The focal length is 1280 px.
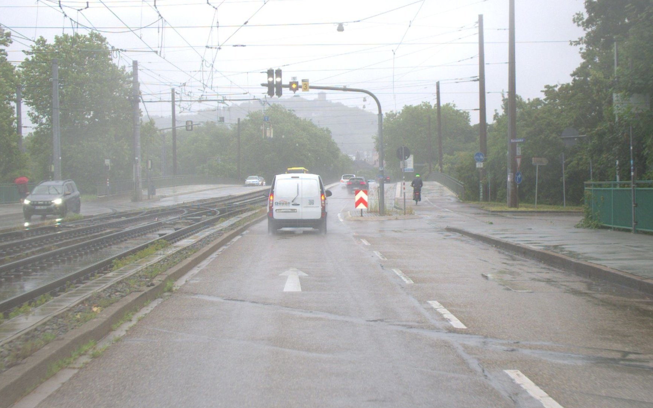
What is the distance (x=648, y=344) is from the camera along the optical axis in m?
12.1

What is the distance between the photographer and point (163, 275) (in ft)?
61.0

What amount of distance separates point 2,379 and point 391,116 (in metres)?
45.5

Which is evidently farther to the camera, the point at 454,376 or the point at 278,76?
the point at 278,76

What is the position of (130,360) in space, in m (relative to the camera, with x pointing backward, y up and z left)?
(-10.99, -1.33, 1.68)

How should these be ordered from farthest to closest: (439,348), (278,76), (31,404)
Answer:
(278,76)
(439,348)
(31,404)

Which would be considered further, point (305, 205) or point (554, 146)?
point (554, 146)

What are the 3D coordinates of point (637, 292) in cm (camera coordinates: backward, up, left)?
(-1778, -122, -430)

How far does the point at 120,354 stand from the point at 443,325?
3.97 meters

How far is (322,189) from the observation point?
121 feet

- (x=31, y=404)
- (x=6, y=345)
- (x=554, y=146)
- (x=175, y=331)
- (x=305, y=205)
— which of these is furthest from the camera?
(x=554, y=146)

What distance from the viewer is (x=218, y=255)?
2602cm

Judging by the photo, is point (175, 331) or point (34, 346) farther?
point (175, 331)

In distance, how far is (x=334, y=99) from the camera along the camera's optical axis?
5203 centimetres

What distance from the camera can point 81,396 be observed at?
29.5 feet

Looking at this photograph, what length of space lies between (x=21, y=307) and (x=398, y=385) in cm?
649

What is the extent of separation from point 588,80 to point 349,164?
24.6 m

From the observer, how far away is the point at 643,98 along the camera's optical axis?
3194 centimetres

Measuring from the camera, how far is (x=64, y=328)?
12.2 metres

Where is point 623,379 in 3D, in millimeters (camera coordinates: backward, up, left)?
(-10005, -1357, -2317)

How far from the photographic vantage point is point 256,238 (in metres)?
32.9

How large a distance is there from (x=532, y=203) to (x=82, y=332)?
62.7 m

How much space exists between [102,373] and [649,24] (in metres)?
30.2
